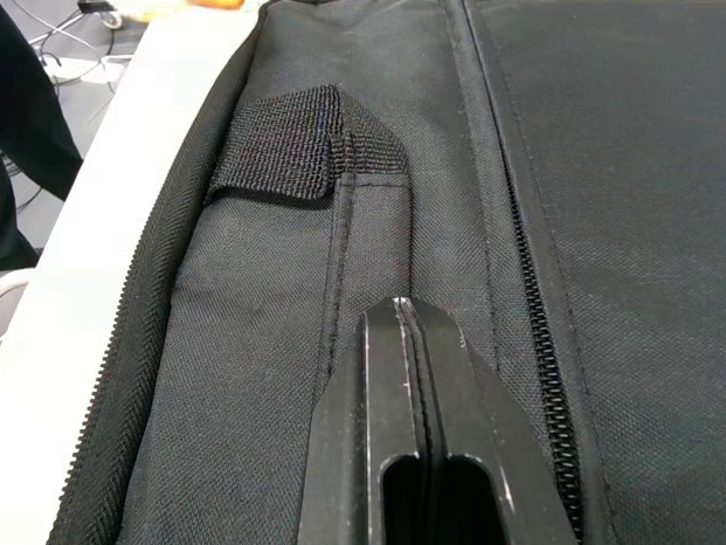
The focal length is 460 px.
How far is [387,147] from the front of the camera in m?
0.131

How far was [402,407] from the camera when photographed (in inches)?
2.44

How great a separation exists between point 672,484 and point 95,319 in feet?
0.480

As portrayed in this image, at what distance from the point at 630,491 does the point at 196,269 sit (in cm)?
10.3

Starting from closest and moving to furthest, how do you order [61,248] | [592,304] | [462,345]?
1. [462,345]
2. [592,304]
3. [61,248]

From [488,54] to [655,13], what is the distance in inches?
3.24

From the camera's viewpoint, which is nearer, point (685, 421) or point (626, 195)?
point (685, 421)

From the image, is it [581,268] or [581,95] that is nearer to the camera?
[581,268]

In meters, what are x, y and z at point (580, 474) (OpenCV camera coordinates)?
(0.037, 0.035, 0.078)

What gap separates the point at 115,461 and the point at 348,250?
6.4 centimetres

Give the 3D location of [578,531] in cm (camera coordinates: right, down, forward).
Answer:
(3.3, 4.0, 7.0)

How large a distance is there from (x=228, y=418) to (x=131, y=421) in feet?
0.061

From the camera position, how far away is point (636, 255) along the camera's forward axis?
0.365 feet

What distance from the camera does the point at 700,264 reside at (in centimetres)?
10.9

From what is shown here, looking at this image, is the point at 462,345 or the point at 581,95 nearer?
the point at 462,345

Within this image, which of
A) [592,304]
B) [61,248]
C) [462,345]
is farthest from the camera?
[61,248]

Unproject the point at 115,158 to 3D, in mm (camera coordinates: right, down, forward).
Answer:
(-98, -45, 180)

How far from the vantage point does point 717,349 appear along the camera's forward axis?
95mm

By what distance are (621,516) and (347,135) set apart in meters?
0.107

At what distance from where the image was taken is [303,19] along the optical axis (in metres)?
0.208

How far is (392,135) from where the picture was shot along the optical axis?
0.138 meters

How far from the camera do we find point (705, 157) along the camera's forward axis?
0.439 feet

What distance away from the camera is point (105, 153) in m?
0.183
